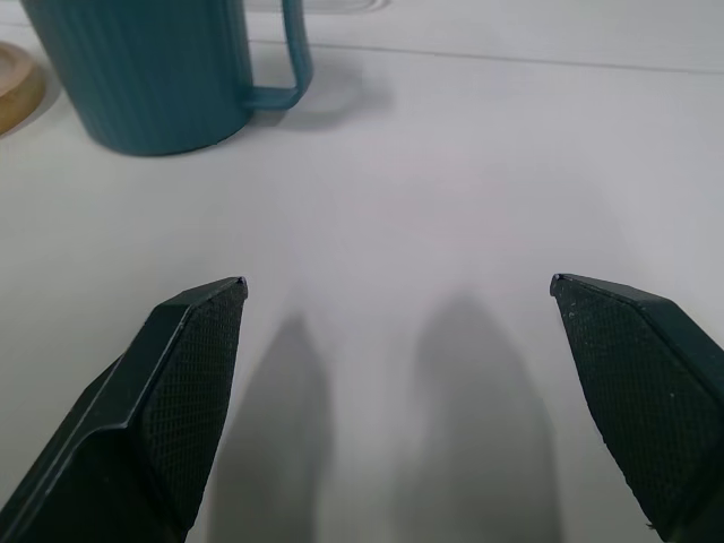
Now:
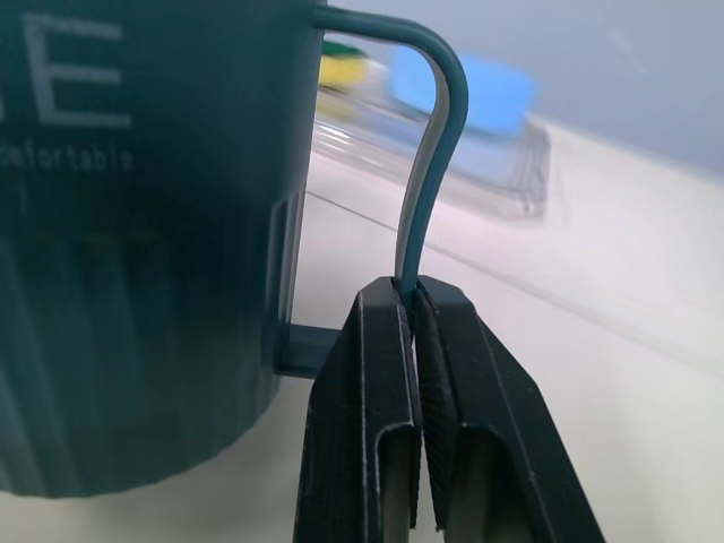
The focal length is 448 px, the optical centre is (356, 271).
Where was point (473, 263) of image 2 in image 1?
[326, 46]
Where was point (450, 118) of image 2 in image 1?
out of view
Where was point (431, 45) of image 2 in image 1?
out of view
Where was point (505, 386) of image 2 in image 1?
on the gripper
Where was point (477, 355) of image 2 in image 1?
on the gripper
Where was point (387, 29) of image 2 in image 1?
out of view
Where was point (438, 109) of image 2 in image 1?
out of view
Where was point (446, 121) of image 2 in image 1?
out of view
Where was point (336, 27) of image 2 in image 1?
out of view
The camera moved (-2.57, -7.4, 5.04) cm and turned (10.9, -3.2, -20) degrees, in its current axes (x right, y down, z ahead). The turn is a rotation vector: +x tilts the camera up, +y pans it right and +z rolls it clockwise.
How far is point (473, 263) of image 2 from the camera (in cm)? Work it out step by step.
In image 1: (326, 46)
Lens distortion: small
With the camera's turn undone = (326, 46) rotated by (-10.9, 3.2, 20) degrees = (411, 150)
Disparity in y = 150 − 263 = -113 px
Pixels from centre = 150 − 271 = -121 px
Depth = (focal length × move down − pixels from centre × move ahead) / disparity = (448 × (-7.4) − (-121) × 5.04) / (-113) = (-3315.2 − (-609.84)) / (-113) = -2705.36 / (-113) = 23.9 cm
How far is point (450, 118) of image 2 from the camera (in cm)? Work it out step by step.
In image 1: out of view, so can't triangulate
Depth by eye ≈ 7.4 cm
